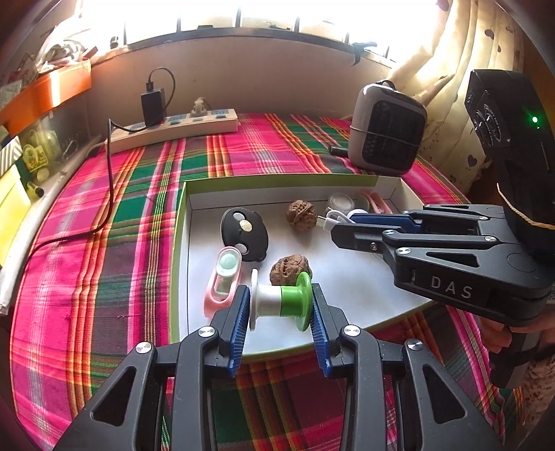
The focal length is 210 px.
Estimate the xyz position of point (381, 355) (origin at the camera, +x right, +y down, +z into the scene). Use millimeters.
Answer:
(38, 43, 62)

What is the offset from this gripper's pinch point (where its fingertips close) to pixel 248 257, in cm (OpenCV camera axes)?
(-2.1, -1.9, 2.6)

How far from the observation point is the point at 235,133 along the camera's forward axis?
33.8cm

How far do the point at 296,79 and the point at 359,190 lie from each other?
387 millimetres

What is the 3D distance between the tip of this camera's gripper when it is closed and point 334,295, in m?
0.05

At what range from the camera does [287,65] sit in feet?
1.27

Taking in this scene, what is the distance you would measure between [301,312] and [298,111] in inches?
20.48

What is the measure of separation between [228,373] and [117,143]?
1.303 ft

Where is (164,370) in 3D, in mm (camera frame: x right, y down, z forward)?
(-43, 51, 61)

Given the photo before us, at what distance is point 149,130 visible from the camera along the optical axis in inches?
11.32

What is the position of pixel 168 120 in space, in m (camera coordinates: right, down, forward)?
(-0.201, -0.211, 0.315)

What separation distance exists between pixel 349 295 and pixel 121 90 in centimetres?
59.9

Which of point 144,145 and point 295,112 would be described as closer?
point 144,145

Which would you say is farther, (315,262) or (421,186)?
(421,186)

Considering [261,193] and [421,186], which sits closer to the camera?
[261,193]

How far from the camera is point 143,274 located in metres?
0.15

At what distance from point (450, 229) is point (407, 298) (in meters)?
0.07

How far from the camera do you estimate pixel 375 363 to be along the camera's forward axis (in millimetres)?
58

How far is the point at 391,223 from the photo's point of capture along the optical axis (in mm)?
138

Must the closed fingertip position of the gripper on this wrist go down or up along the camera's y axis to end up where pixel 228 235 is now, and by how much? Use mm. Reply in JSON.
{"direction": "up", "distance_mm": 35}

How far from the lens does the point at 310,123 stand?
1.381 ft

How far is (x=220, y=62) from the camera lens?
1.159ft

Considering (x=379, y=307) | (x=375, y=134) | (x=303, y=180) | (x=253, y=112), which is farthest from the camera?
(x=253, y=112)

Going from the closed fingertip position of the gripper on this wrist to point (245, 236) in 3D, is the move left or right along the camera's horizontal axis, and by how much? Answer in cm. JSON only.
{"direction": "left", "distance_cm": 2.4}

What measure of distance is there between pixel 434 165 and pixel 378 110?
1.795ft

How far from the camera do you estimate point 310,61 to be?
15.20 inches

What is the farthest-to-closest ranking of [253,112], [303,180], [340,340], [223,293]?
[253,112] → [303,180] → [223,293] → [340,340]
